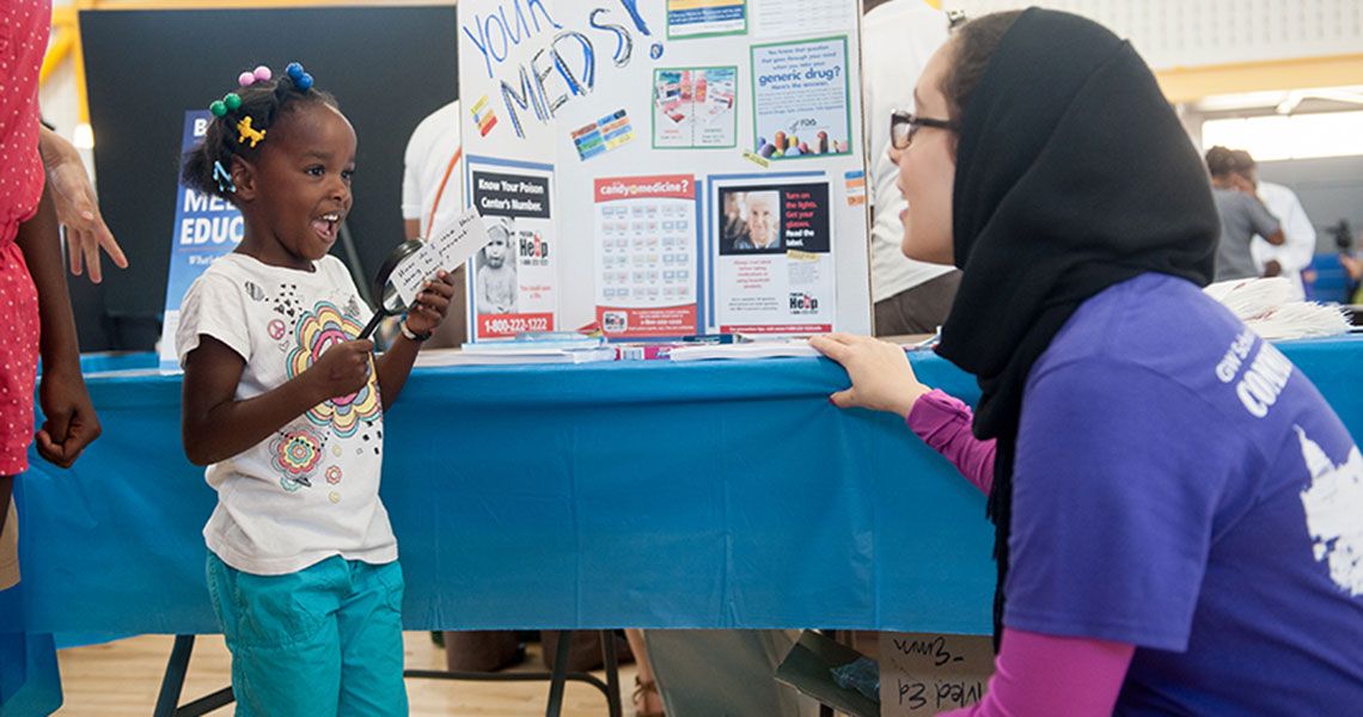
Relative to the camera, the magnifying glass @ [390, 285] sits at a depth of 241 centimetres.
Measured in 3D, the distance from the white card in girl's hand @ [439, 255] to the magnifying glass @ [390, 285] is 10 centimetres.
Comparing pixel [847, 255] with the white card in girl's hand @ [439, 255], the nearer to the camera is the white card in girl's hand @ [439, 255].
The camera is separated from pixel [772, 286] by 287 centimetres.
